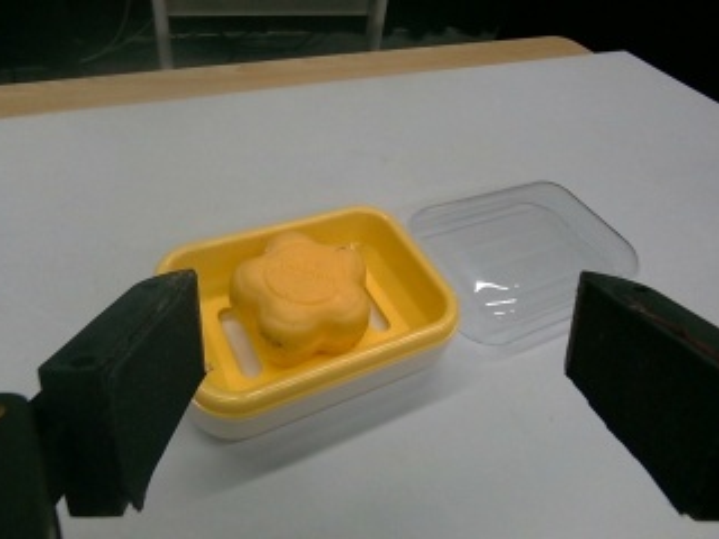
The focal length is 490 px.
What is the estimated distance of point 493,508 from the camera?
0.206 meters

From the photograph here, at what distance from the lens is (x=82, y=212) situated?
0.284 m

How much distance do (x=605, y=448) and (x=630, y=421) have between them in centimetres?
17.9

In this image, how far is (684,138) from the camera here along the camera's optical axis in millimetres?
471

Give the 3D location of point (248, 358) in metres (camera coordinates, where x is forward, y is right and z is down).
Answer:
(0.227, -0.052, 0.042)

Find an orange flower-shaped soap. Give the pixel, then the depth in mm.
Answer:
(302, 297), 207 mm

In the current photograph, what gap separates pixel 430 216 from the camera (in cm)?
33.1

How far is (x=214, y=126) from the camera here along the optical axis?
1.196 feet

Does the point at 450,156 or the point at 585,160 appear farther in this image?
the point at 585,160

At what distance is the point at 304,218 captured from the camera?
256 mm

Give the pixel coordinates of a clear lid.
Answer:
(524, 254)

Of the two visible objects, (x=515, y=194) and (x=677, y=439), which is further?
(x=515, y=194)

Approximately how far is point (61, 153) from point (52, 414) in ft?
1.036

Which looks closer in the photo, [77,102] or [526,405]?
[526,405]

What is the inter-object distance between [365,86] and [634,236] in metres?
0.256

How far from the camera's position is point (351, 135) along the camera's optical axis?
0.386 metres

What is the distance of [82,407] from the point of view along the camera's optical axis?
6.2cm

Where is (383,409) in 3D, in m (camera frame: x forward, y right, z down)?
(0.229, 0.011, 0.066)

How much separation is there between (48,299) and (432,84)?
0.378 meters

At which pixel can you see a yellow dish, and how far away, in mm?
(419, 272), 248 mm

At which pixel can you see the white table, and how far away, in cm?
[66,212], 28.2 cm
